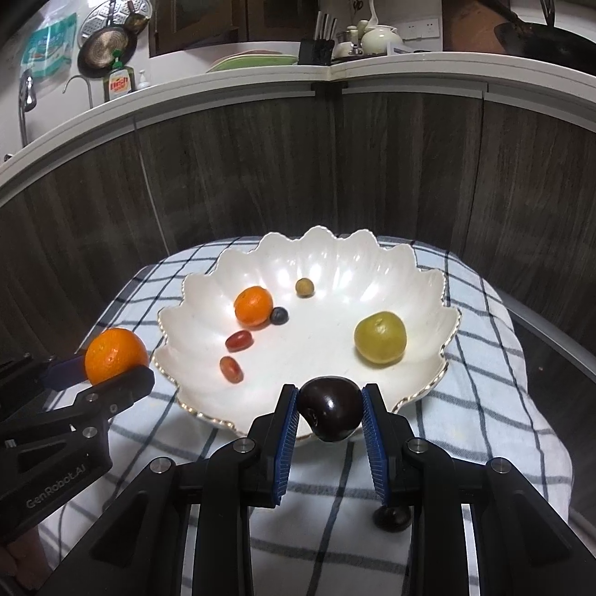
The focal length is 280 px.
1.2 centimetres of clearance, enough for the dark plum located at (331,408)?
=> No.
